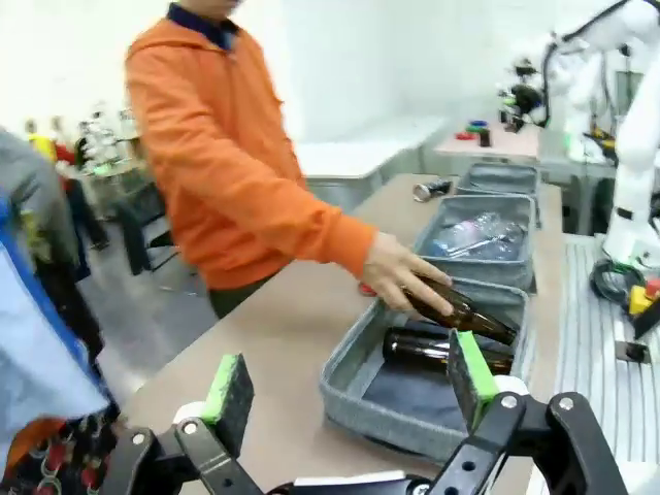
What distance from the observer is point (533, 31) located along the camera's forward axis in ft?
8.22

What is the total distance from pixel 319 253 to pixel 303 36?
216.6cm

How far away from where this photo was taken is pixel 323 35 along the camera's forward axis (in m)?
2.34

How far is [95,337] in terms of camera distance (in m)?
1.15

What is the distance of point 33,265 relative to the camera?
90.3cm

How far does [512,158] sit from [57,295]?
215.4 cm

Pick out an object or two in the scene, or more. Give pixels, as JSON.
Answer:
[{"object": "crushed can", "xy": [432, 190]}]

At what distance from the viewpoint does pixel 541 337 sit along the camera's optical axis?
52.7 cm

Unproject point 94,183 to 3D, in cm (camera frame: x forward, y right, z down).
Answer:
(366.7, -272.1, -81.0)

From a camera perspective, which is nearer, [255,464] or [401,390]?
[255,464]

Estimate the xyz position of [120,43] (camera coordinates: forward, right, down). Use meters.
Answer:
(3.382, -2.449, -2.437)

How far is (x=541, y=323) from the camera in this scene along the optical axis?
1.825ft

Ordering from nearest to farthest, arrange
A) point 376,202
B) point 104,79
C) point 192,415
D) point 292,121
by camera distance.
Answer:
1. point 192,415
2. point 376,202
3. point 292,121
4. point 104,79

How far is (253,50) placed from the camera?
30.97 inches

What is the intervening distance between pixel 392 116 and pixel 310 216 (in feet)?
9.83

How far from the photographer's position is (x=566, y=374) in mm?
591

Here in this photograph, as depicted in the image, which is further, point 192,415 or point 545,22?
point 545,22

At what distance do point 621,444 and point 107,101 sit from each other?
4.74m
